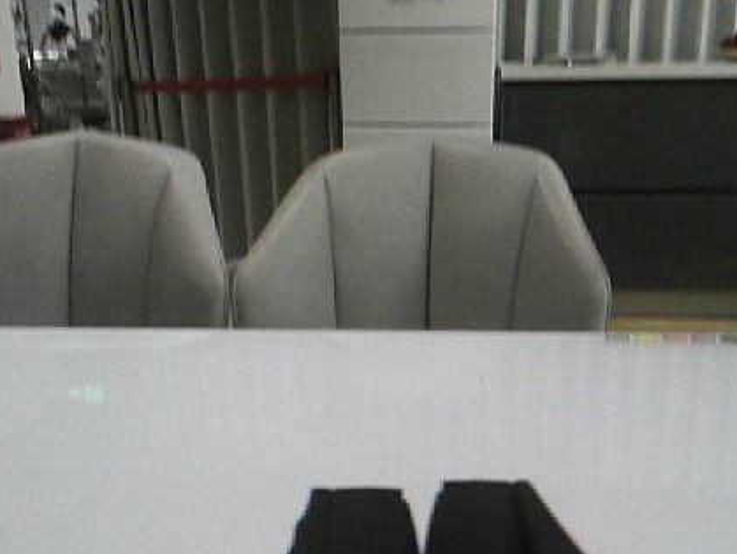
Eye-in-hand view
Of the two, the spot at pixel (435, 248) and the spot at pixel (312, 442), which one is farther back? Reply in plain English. Comparing how far the spot at pixel (435, 248) and the spot at pixel (312, 442) are from the camera, the farther is the spot at pixel (435, 248).
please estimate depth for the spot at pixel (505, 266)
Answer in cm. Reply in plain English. The distance from the camera to the spot at pixel (505, 266) is 113.5 centimeters.
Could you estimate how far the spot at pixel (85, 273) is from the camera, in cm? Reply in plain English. The depth of the spot at pixel (85, 273) is 123.6 centimeters.
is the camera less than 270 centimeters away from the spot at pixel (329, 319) yes
